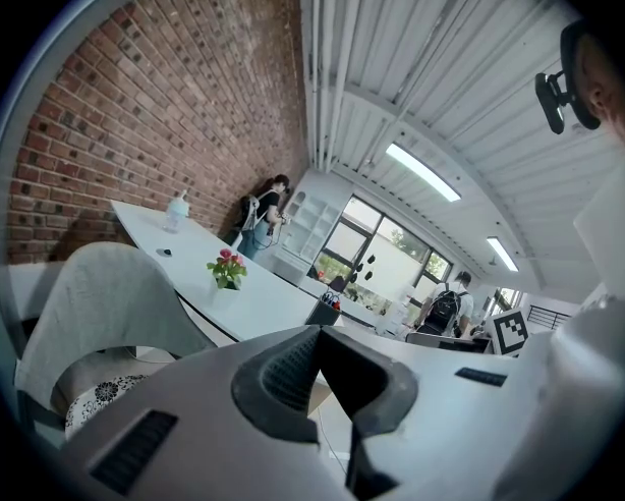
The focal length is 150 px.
* **the spot at <370, 325> farther than the spot at <398, 167> by (meters):** 1.00
* **3D distance between the pen holder at pixel <323, 313> and the spot at <398, 167> (meters):** 2.82
* **depth to the pen holder at pixel <323, 313> (meters):** 0.52
* **the spot at <237, 144> or the spot at <338, 131> farther away:** spot at <338, 131>
* **measured depth of the spot at <257, 199> (meters):** 1.70
* **Distance (the spot at <338, 131>, the spot at <420, 265>) (meters):** 3.69
